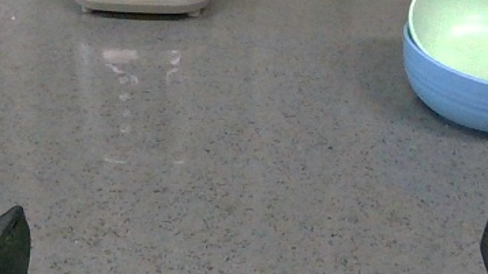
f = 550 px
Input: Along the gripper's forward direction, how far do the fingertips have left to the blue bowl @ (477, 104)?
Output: around 23.5 centimetres
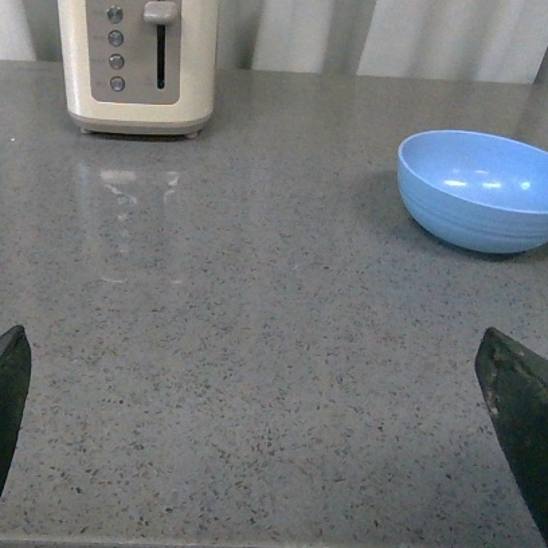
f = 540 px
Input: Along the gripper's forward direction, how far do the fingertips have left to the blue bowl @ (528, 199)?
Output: around 29.8 centimetres
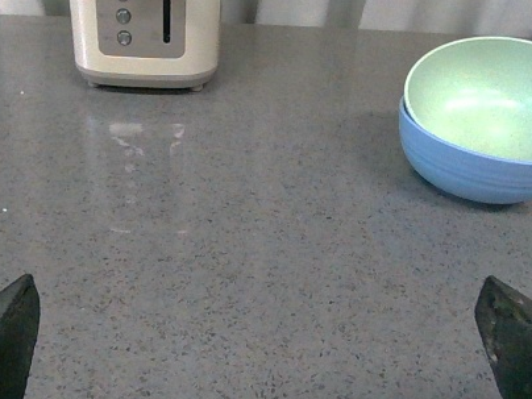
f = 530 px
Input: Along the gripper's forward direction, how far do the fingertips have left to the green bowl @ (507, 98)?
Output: around 33.3 centimetres
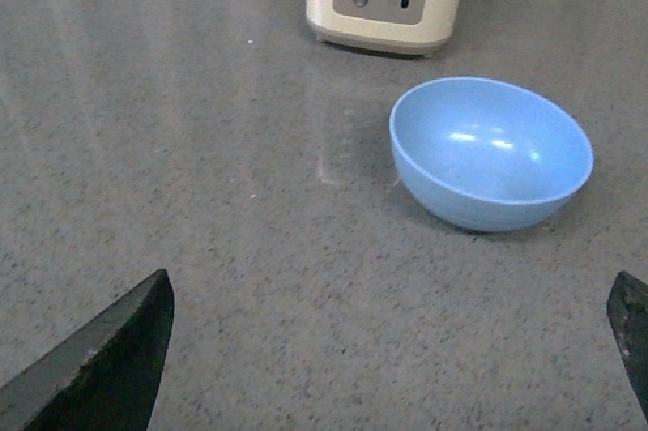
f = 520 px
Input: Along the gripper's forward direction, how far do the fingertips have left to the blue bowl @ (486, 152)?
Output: around 28.2 centimetres
